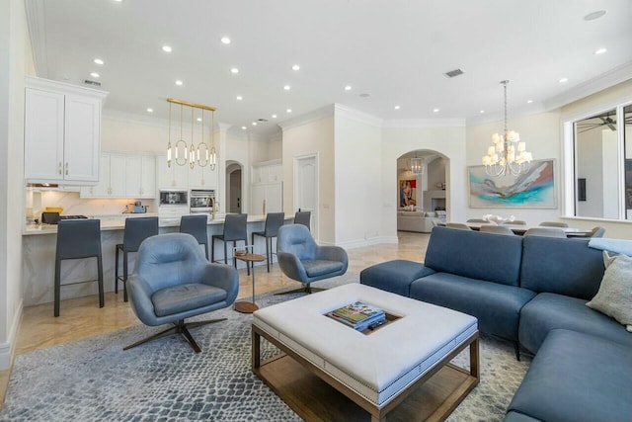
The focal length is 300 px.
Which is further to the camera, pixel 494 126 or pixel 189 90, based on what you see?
pixel 494 126

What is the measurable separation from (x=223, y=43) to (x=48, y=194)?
5.31m

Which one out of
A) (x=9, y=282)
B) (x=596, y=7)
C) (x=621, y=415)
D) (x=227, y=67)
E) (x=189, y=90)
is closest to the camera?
(x=621, y=415)

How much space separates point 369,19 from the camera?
357cm

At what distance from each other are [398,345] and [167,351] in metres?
1.82

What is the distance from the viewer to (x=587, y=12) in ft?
11.3

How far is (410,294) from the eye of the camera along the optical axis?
2883 millimetres

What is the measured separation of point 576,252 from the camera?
95.0 inches

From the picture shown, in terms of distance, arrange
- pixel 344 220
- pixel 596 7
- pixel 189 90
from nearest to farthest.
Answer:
pixel 596 7, pixel 189 90, pixel 344 220

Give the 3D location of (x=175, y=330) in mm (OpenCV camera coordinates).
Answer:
(-1229, 1043, 2625)

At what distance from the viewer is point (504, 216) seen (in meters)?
7.27

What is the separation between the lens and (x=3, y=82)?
2.14 meters

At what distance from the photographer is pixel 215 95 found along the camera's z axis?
238 inches

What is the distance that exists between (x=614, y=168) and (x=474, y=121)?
296 cm

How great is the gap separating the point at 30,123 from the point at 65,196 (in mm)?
3946

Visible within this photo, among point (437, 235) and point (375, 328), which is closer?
point (375, 328)

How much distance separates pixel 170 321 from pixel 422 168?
12059 millimetres

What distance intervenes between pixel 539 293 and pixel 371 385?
2.06 m

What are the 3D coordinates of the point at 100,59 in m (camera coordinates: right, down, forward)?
(-3.24, -2.27, 4.51)

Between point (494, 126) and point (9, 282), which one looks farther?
point (494, 126)

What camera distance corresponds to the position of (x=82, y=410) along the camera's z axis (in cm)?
170

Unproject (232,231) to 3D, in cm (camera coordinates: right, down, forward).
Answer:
(-127, 32, 459)

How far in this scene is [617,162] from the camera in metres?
5.38
